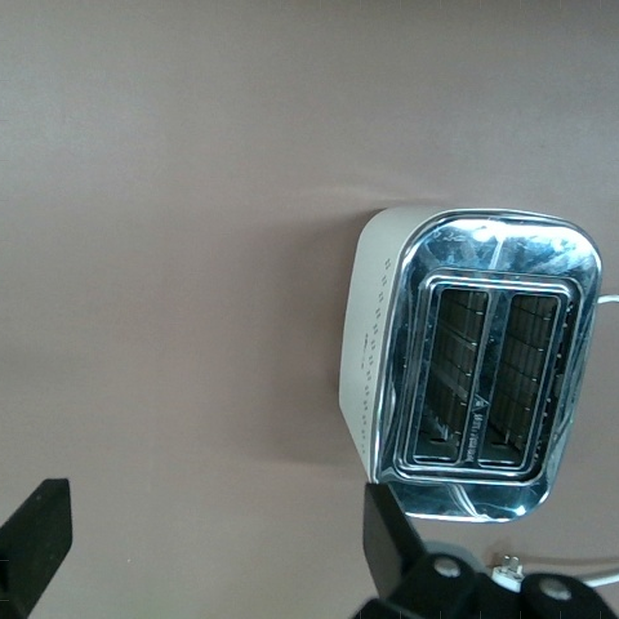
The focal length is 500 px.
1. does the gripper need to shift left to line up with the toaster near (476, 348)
No
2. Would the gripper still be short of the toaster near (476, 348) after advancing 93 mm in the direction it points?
Yes
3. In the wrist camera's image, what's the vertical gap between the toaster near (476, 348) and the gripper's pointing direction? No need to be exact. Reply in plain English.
In the tool frame, the toaster near (476, 348)'s up/down displacement from the approach line is 7 mm up.
